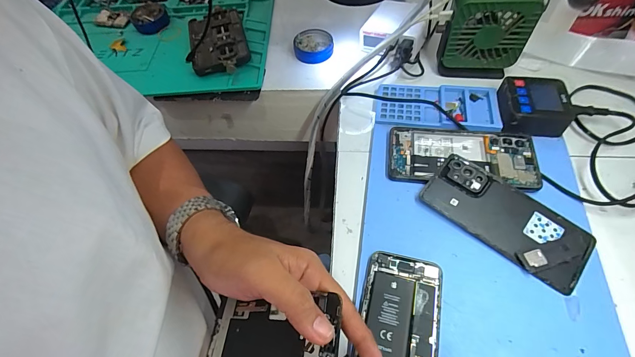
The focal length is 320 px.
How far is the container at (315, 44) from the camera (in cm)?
50.0
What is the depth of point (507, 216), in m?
0.315
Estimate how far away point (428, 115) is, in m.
0.401
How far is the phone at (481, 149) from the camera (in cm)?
36.0
